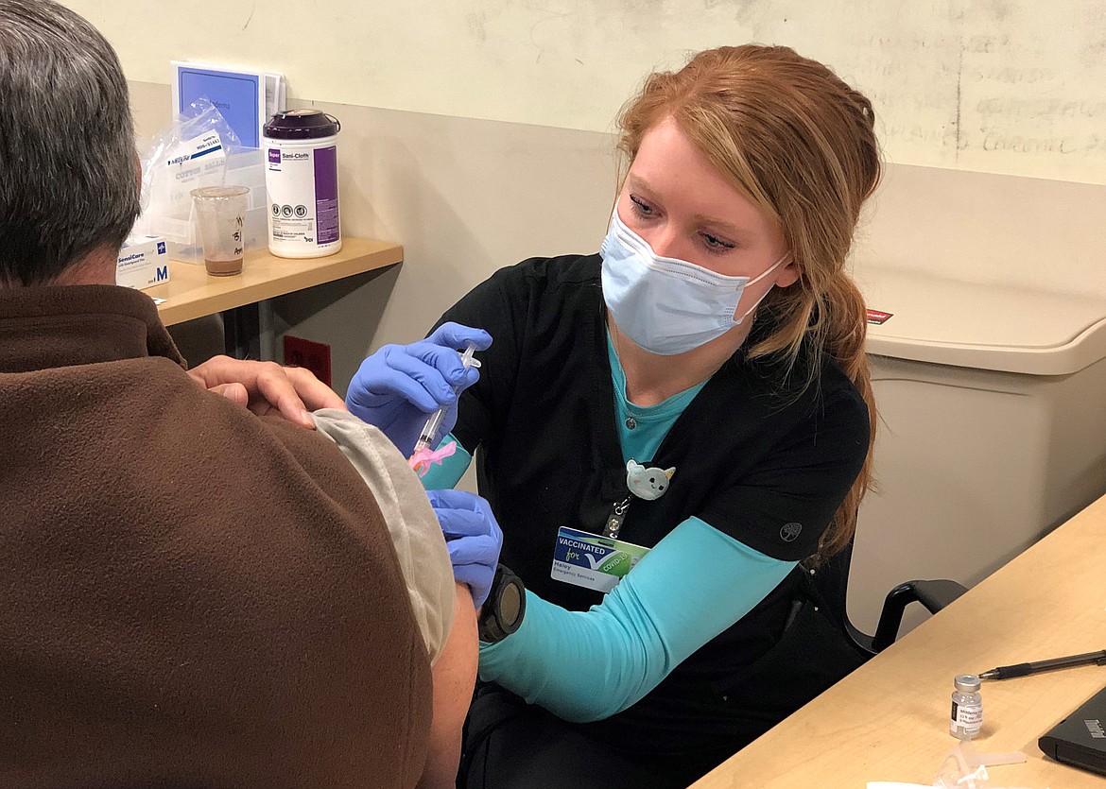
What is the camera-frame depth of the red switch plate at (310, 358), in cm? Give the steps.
Edge pixels: (284, 335), (330, 387)
Actual size parallel to the image plane ≈ 16.7 cm
Apparent size = √((330 - 284)² + (387 - 335)²) = 69 px
Focal length ≈ 1150 px
Depth = focal length × actual size / apparent size = 1150 × 16.7 / 69 = 278.3 cm
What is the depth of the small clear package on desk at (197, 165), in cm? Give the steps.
Edge pixels: (200, 99), (198, 262)
Actual size parallel to the image plane ≈ 33.0 cm
Apparent size = √((200 - 198)² + (262 - 99)²) = 163 px
Depth = focal length × actual size / apparent size = 1150 × 33.0 / 163 = 232.8 cm
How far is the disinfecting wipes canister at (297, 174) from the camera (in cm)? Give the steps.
Edge pixels: (301, 109), (302, 258)
Actual size parallel to the image plane ≈ 30.5 cm
Apparent size = √((302 - 301)² + (258 - 109)²) = 149 px
Depth = focal length × actual size / apparent size = 1150 × 30.5 / 149 = 235.4 cm
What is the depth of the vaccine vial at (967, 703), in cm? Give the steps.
Edge pixels: (968, 674), (965, 740)
Actual size parallel to the image plane ≈ 5.8 cm
Apparent size = √((968 - 965)² + (740 - 674)²) = 66 px
Depth = focal length × actual size / apparent size = 1150 × 5.8 / 66 = 101.1 cm
